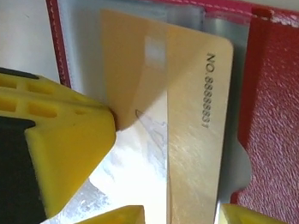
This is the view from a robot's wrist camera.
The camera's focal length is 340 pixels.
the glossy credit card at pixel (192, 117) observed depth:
0.11 m
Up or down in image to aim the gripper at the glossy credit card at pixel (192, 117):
up
